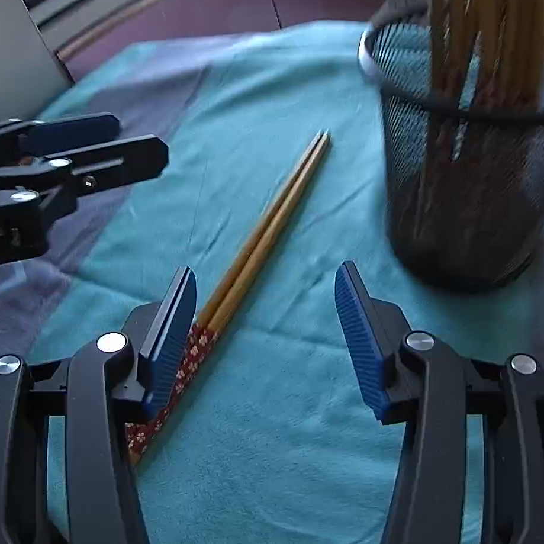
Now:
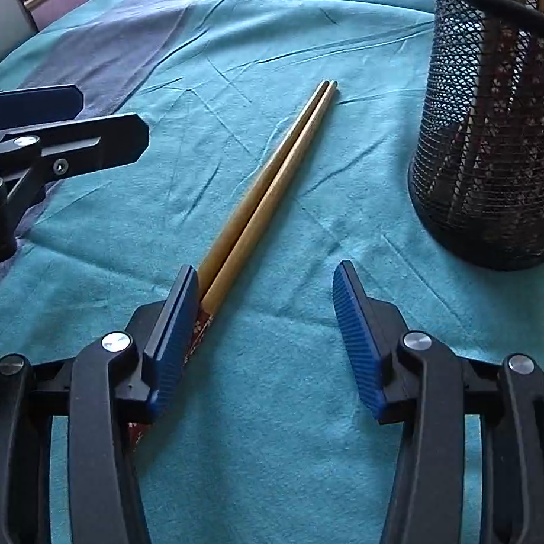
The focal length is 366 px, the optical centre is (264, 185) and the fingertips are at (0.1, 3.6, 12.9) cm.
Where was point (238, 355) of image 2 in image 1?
[238, 364]
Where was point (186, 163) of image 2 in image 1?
[204, 212]
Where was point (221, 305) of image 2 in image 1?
[226, 325]
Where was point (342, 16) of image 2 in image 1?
[339, 65]
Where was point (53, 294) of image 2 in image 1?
[96, 319]
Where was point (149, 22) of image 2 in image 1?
[172, 81]
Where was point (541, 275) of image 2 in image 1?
[503, 297]
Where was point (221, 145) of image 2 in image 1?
[233, 196]
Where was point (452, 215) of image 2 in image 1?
[413, 249]
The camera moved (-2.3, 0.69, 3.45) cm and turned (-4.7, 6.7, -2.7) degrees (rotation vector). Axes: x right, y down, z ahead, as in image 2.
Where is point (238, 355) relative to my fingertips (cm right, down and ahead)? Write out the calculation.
Same point in image 1: (238, 364)
Lens distortion: large, but it has little effect on this depth
Without the rotation = (238, 364) rotated by (4.7, -6.7, 2.7) degrees = (189, 328)
Disparity in x = 189 − 238 = -49 px
Pixels from centre = 189 − 264 = -75 px
Depth = (focal length × move right − pixels from centre × move ahead) / disparity = (366 × (-2.3) − (-75) × 3.45) / (-49) = (-841.8 − (-258.75)) / (-49) = -583.05 / (-49) = 11.9 cm
Right of the camera ≈ -0.9 cm
Down from the camera ≈ 6.0 cm
From the fingertips = (right, down, depth) − fingertips = (-0.9, 6.0, 11.9) − (0.1, 3.6, 12.9) = (-1.0, 2.4, -1.0) cm
Is that point where the fingertips would close? no
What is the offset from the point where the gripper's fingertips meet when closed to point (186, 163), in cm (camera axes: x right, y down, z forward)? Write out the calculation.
Same point in image 1: (204, 212)
Lens distortion: small
Without the rotation = (204, 212) rotated by (4.7, -6.7, 2.7) degrees = (159, 178)
Disparity in x = 159 − 186 = -27 px
Pixels from centre = 159 − 264 = -105 px
Depth = (focal length × move right − pixels from centre × move ahead) / disparity = (366 × (-2.3) − (-105) × 3.45) / (-27) = (-841.8 − (-362.25)) / (-27) = -479.55 / (-27) = 17.8 cm
Right of the camera = (x − centre x) × depth / focal length = (186 − 264) × 17.8 / 366 = -3.8 cm
Down from the camera = (y − centre y) × depth / focal length = (163 − 185) × 17.8 / 366 = -1.1 cm
From the fingertips = (right, down, depth) − fingertips = (-3.8, -1.1, 17.8) − (0.1, 3.6, 12.9) = (-3.9, -4.7, 4.9) cm
Is that point where the fingertips would close? no
